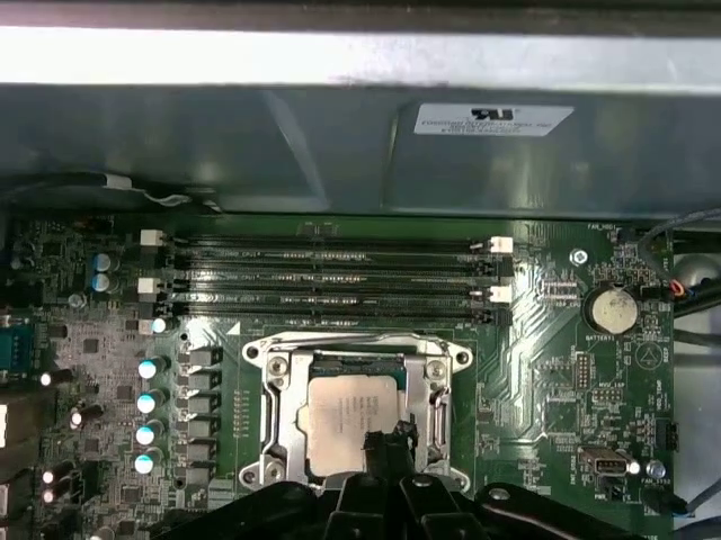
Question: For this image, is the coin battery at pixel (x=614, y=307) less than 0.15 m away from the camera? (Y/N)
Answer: N

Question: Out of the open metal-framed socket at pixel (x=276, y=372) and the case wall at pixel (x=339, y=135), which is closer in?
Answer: the case wall

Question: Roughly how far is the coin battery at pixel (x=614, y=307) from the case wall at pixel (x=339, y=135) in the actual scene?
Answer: 0.156 m

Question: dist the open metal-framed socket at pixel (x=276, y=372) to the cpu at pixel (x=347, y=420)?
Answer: 0.037 m

